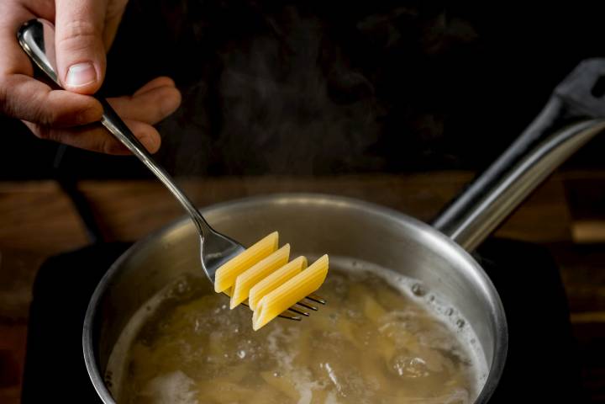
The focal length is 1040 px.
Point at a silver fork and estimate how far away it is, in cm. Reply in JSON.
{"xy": [115, 124], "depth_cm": 50.3}
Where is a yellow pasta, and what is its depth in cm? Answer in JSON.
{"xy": [290, 293], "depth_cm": 46.7}
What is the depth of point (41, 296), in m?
0.551
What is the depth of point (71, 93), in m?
0.489
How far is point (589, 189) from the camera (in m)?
0.680
